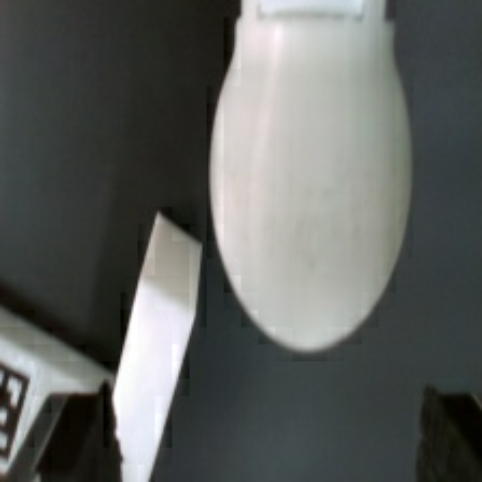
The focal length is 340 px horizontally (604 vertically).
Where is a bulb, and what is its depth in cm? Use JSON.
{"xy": [313, 162], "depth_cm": 8.3}
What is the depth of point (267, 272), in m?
0.091
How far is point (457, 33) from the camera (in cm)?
12.9
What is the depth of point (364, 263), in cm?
8.9
